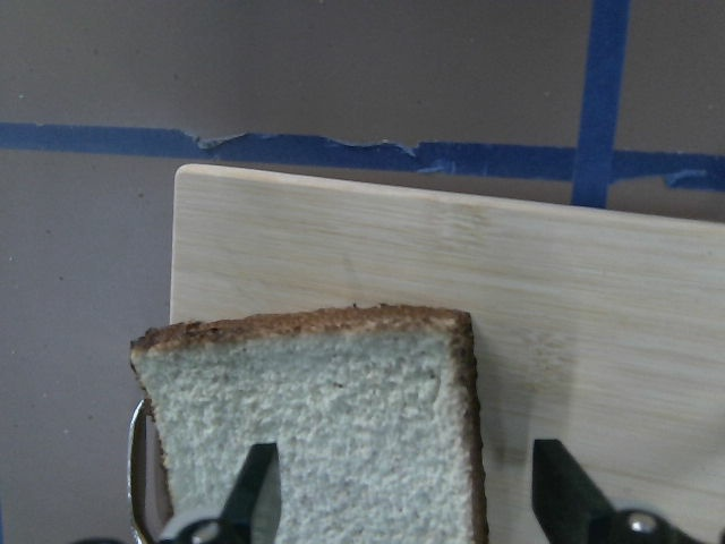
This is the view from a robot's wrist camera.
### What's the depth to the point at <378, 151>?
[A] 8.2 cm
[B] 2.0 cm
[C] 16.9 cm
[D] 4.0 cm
[C] 16.9 cm

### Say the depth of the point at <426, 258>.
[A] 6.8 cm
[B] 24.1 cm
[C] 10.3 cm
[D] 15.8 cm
[D] 15.8 cm

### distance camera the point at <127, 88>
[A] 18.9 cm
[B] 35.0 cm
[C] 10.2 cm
[A] 18.9 cm

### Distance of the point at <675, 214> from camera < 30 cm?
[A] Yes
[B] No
[A] Yes

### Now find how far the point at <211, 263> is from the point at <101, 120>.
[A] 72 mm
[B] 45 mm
[A] 72 mm

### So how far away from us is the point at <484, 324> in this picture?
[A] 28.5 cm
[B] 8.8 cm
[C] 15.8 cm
[C] 15.8 cm

